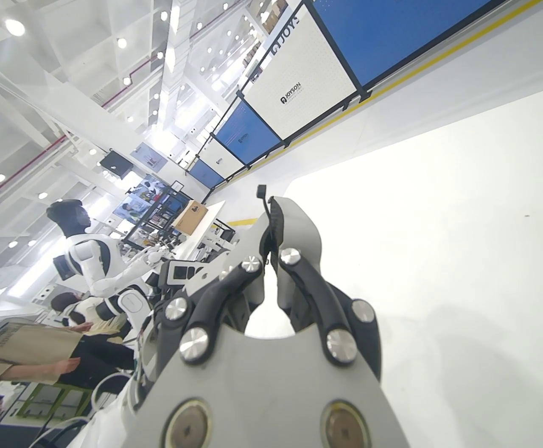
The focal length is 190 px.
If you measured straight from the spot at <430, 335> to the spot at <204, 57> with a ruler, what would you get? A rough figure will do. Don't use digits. Twenty feet
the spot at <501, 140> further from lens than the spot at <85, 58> Nope
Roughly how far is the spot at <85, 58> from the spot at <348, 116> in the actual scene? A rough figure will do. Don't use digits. Fourteen feet
